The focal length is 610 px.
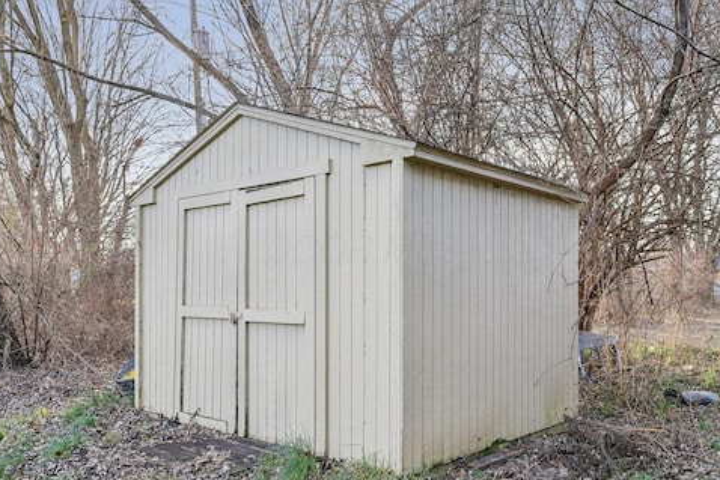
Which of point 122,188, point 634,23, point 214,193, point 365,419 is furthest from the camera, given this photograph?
point 122,188

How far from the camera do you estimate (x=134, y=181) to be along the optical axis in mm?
9146

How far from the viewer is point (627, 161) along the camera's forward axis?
591 centimetres

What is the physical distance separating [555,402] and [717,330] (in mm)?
7947

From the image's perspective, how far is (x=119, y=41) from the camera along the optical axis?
9.97 m

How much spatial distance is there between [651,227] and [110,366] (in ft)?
21.2

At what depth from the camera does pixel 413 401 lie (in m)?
3.64

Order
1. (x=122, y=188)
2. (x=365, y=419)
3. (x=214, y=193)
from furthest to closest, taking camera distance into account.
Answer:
(x=122, y=188) > (x=214, y=193) > (x=365, y=419)

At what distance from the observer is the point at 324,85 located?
7851 millimetres

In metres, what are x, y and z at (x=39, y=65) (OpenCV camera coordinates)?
(-4.99, -2.72, 9.52)

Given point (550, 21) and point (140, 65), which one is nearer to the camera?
point (550, 21)

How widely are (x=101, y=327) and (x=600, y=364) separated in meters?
6.13

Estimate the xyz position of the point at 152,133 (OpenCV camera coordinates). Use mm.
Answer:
(-3232, -1667, 9515)

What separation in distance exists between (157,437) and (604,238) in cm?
469

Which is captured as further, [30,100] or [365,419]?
[30,100]

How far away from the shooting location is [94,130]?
31.3ft

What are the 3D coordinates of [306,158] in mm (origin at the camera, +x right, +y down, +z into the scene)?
(-369, -561, 4204)

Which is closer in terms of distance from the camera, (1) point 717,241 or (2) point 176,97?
(1) point 717,241

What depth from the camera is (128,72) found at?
9943 millimetres

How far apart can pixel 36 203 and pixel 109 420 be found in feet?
11.0

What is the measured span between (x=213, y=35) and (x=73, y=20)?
285 centimetres

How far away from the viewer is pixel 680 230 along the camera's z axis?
6.43 meters

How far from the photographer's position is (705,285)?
6688 mm
